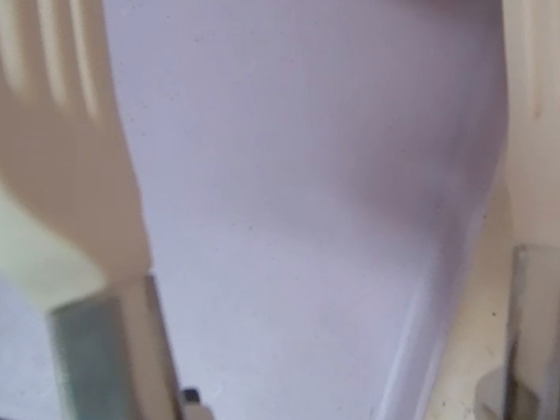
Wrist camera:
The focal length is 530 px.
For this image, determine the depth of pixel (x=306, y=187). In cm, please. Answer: approximately 15.3 cm
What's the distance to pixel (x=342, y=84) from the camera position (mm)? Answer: approximately 145 mm
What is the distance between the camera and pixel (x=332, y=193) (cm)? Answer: approximately 15.3 cm
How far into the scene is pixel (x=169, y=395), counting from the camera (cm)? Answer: approximately 6.4 cm
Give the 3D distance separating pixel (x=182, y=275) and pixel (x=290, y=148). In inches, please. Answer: approximately 1.8 in
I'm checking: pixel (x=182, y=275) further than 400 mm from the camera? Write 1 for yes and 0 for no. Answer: 0
